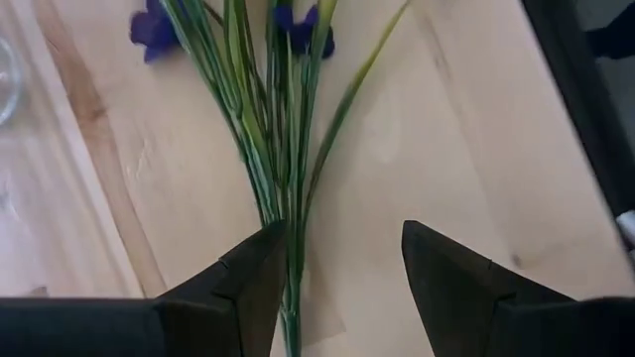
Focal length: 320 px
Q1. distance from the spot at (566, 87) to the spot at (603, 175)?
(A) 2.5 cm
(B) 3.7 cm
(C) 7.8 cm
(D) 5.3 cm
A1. (D) 5.3 cm

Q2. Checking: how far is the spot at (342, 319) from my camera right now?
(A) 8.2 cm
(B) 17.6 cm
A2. (B) 17.6 cm

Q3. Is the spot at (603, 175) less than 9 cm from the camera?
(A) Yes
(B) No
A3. (B) No

